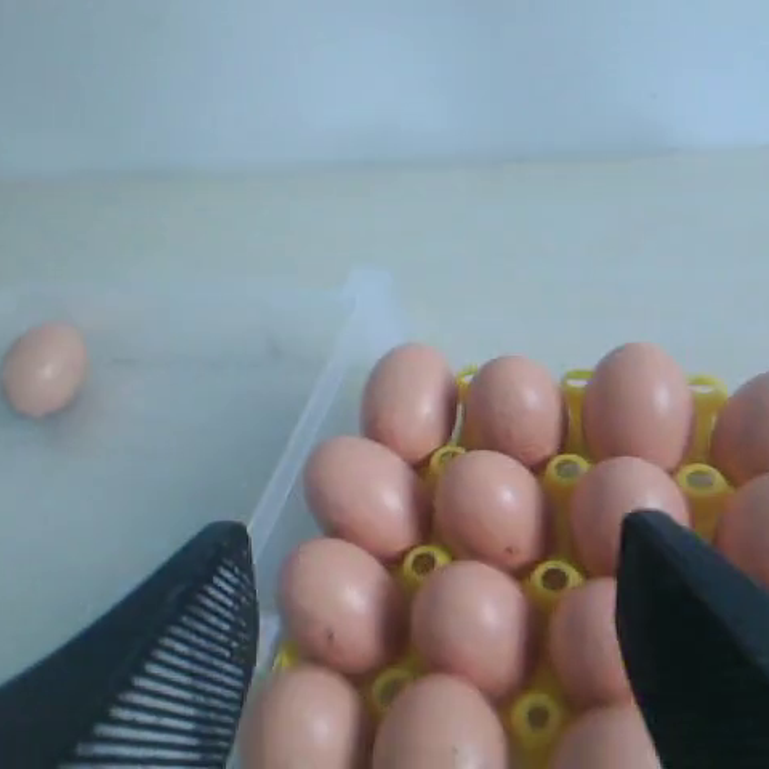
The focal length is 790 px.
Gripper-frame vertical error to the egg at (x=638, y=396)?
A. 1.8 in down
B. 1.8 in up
A.
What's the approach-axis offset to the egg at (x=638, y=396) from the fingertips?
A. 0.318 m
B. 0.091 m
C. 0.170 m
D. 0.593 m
C.
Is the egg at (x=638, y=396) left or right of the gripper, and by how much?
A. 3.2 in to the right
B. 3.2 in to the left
A.
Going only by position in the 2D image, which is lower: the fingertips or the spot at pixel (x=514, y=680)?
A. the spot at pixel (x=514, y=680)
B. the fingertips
A.
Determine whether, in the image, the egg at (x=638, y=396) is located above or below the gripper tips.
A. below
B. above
B.
